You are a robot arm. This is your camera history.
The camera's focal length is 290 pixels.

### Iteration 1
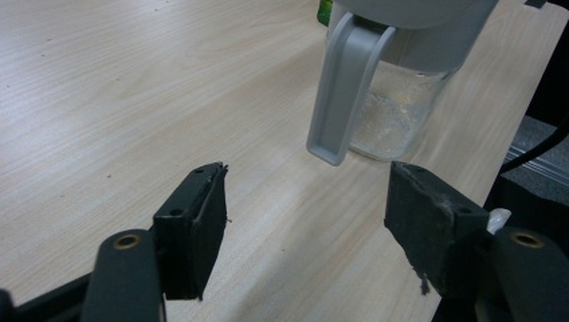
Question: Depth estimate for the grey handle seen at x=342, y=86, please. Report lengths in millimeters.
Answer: 134 mm or so.


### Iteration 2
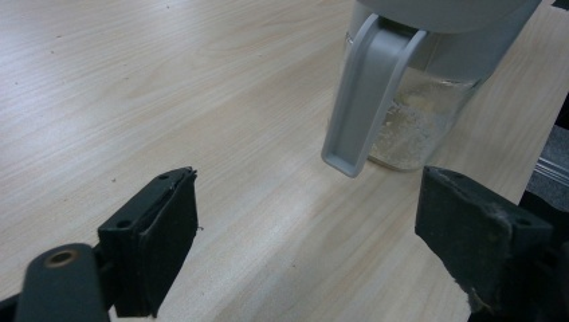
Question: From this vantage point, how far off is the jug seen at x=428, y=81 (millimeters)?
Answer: About 135 mm from the camera.

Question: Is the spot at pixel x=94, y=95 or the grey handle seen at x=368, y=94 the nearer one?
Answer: The closer one is the grey handle seen at x=368, y=94.

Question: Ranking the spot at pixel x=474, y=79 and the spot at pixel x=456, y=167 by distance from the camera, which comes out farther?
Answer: My answer is the spot at pixel x=456, y=167.


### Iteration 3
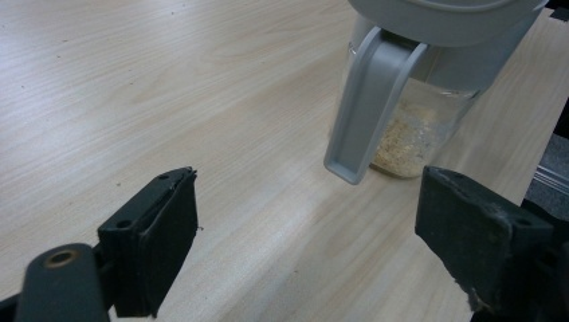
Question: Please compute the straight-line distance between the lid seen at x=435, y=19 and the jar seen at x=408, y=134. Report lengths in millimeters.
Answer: Close to 70 mm.


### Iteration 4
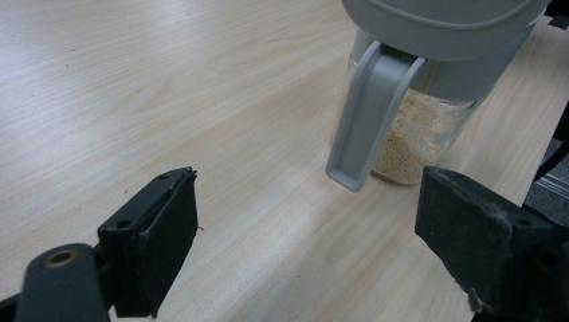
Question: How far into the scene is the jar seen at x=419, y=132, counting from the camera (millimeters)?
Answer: Its depth is about 157 mm.

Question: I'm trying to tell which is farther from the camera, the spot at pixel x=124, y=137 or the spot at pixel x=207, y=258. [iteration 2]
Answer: Probably the spot at pixel x=124, y=137.

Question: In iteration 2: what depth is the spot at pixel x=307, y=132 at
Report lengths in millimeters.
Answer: It's roughly 198 mm from the lens.

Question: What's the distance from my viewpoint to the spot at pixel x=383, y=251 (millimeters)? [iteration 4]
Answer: 156 mm or so.

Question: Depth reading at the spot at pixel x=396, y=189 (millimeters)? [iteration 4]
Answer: The camera is 185 mm from the spot at pixel x=396, y=189.

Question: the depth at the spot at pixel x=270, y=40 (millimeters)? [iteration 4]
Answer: The depth is 311 mm.

